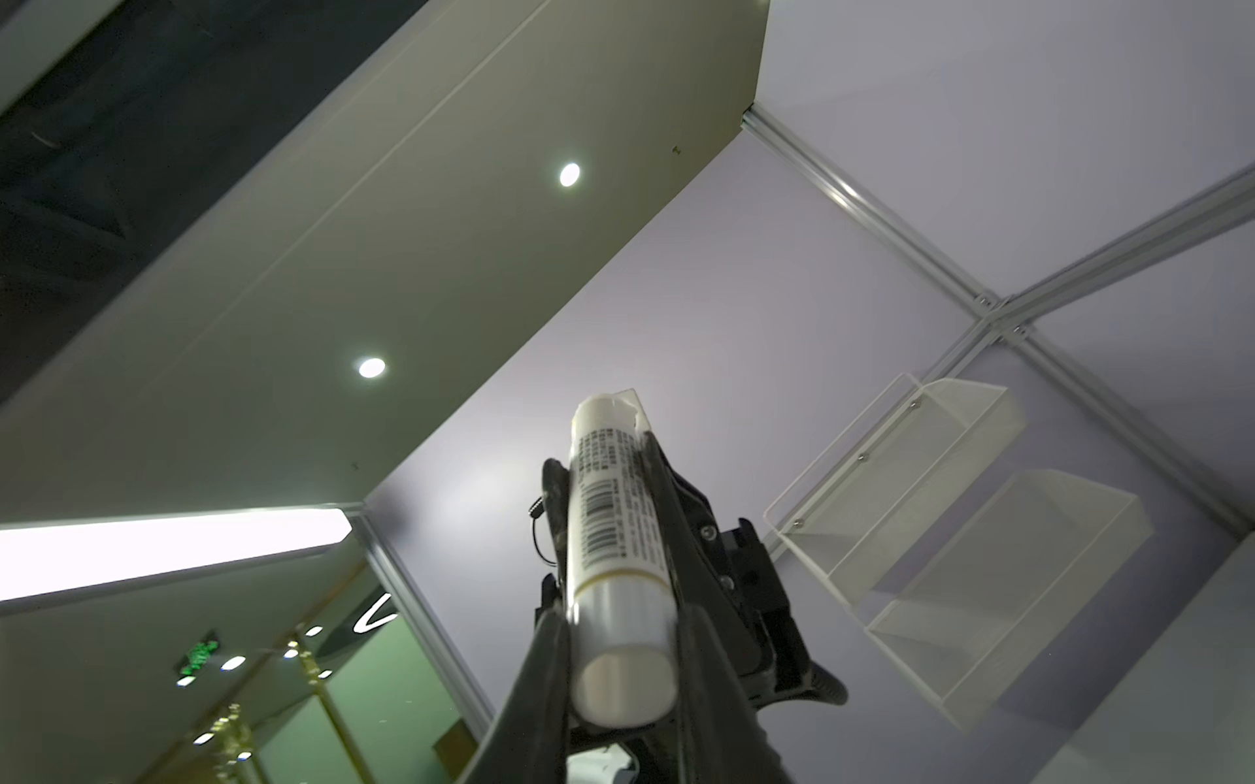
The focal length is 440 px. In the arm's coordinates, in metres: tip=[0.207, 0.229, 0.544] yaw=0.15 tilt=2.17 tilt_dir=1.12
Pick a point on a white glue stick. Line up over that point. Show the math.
White glue stick: pixel (621, 600)
Where the gripper would land: (622, 633)
Gap right in the picture ~ 0.005 m
Gap up in the picture ~ -0.013 m, ignoring height (the point only appears above the landing spot because of the viewpoint)
Picture right, in the arm's axes = (cos(yaw), sin(yaw)) = (cos(0.15), sin(0.15)) = (0.989, 0.149)
Picture up, in the arm's axes = (-sin(yaw), cos(yaw)) = (-0.149, 0.989)
Move = gap right * picture right + gap up * picture up = 0.005 * (0.989, 0.149) + (-0.013) * (-0.149, 0.989) = (0.007, -0.012) m
Target = tip + move = (0.207, 0.229) + (0.007, -0.012) = (0.214, 0.217) m
Distance to move = sqrt(0.007**2 + (-0.012)**2) = 0.014 m
Lined up before moving (within 0.02 m)? 0.014 < 0.02, so yes
